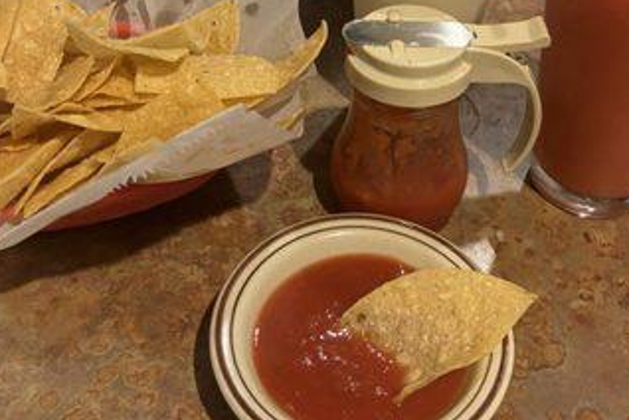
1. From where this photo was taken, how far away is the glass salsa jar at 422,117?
48.1 cm
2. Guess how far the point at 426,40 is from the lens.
46.9 cm
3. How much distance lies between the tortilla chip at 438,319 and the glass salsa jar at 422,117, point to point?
8.6 cm
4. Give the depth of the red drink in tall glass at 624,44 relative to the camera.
48.6 cm
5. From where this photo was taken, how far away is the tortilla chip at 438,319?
44.0 cm
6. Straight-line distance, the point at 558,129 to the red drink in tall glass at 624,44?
6.4 cm
